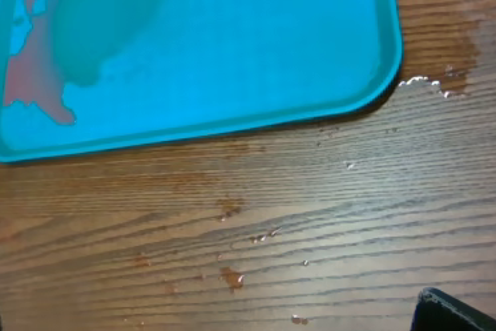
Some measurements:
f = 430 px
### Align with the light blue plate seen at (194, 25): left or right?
It's left for the light blue plate seen at (194, 25).

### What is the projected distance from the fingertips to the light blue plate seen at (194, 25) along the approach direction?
Looks like 333 mm.

